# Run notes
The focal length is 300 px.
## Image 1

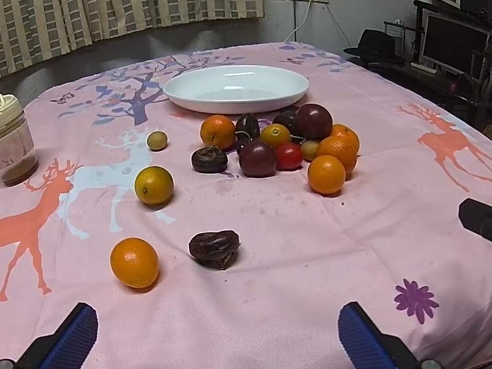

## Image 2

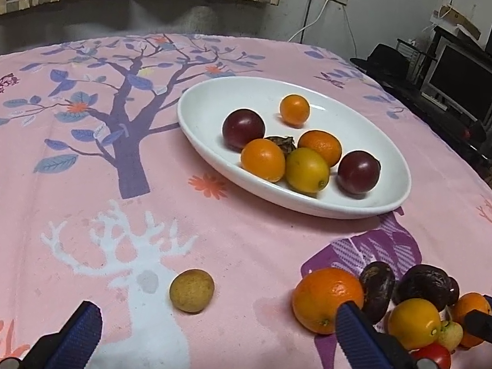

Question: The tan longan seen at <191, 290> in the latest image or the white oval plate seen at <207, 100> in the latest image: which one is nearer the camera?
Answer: the tan longan

